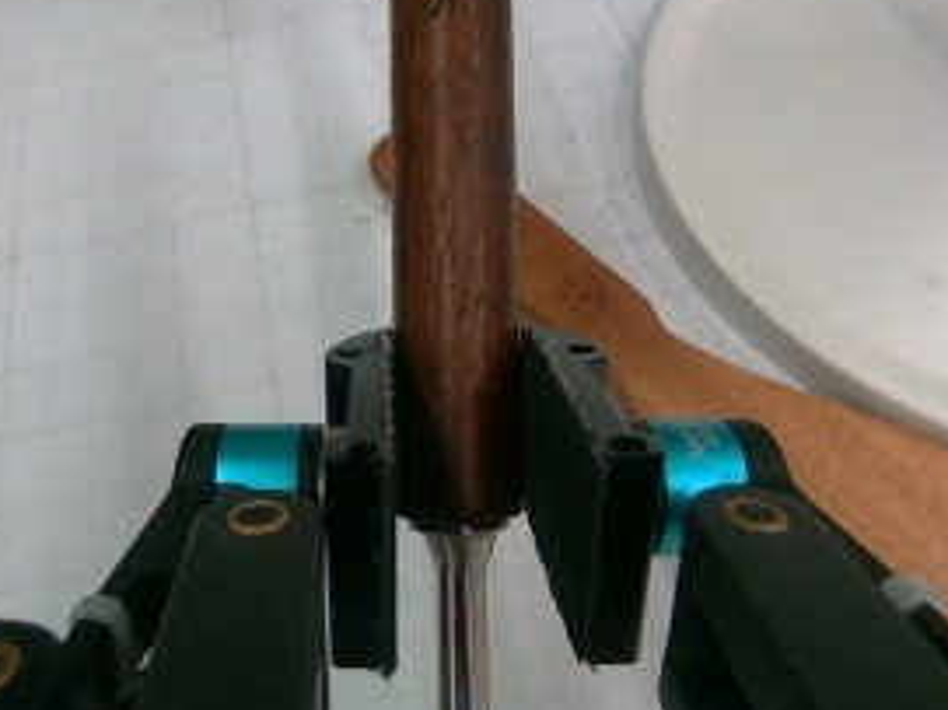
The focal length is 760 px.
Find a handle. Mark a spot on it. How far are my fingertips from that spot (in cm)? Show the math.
Where the fingertips would meet: pixel (442, 409), depth ≈ 11.2 cm
Handle: pixel (453, 211), depth ≈ 10.0 cm
Ahead = object depth − fingertip depth = 10.0 − 11.2 = -1.2 cm
Right of the fingertips ≈ 0.0 cm
Down from the fingertips ≈ -2.7 cm
Straight-line distance = √(ahead² + right² + down²) = √((-1.2)² + 0.0² + (-2.7)²) = 3.0 cm
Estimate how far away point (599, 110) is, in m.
0.225
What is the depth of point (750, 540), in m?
0.063
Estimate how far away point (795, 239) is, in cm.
18.5
